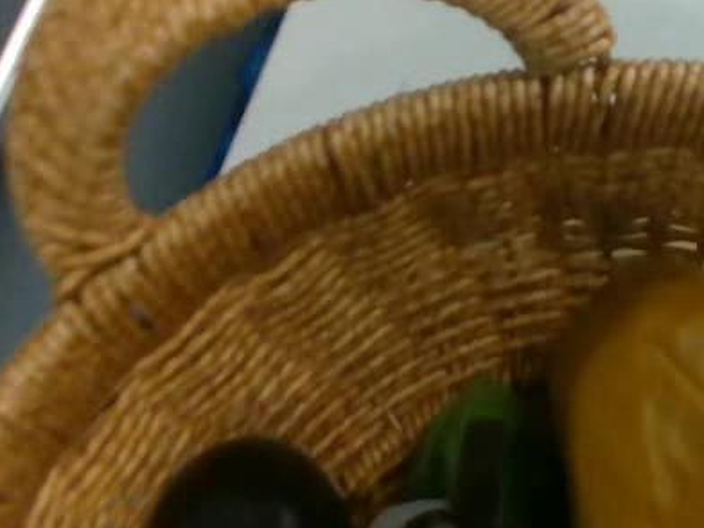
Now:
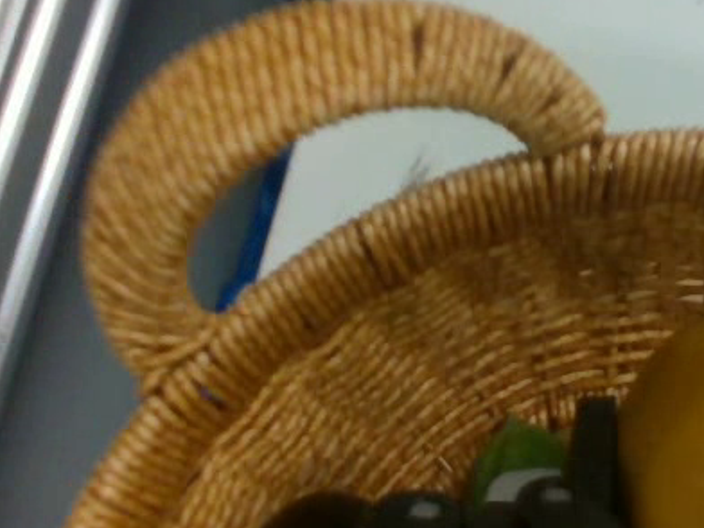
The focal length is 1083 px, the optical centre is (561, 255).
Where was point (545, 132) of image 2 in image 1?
[547, 44]
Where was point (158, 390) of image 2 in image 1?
[75, 296]
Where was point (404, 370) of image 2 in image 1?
[359, 311]
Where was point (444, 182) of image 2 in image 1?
[427, 93]
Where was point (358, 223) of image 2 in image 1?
[325, 129]
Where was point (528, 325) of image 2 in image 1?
[501, 276]
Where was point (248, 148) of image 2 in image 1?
[207, 12]
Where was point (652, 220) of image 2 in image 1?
[652, 166]
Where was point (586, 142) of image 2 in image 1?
[590, 64]
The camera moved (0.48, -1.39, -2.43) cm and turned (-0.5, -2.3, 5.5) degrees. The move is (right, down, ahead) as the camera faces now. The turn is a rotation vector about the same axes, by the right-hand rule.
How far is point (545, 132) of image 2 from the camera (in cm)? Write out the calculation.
Same point in image 1: (547, 44)
Lens distortion: small
Corrected for the turn = (547, 44) rotated by (0.5, 2.3, -5.5) degrees = (570, 34)
Parallax in y = 34 - 132 = -98 px
Pixels from centre = 34 - 255 = -221 px
Depth = (focal length × move down - pixels from centre × move ahead) / parallax = (1083 × (-1.39) - (-221) × (-2.43)) / (-98) = (-1505.37 - 537.03) / (-98) = -2042.4 / (-98) = 20.8 cm
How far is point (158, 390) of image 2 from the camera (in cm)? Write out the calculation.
Same point in image 1: (75, 296)
Lens distortion: small
Corrected for the turn = (75, 296) rotated by (0.5, 2.3, -5.5) degrees = (132, 329)
Parallax in y = 329 - 390 = -61 px
Pixels from centre = 329 - 255 = 74 px
Depth = (focal length × move down - pixels from centre × move ahead) / parallax = (1083 × (-1.39) - 74 × (-2.43)) / (-61) = (-1505.37 - (-179.82)) / (-61) = -1325.55 / (-61) = 21.7 cm
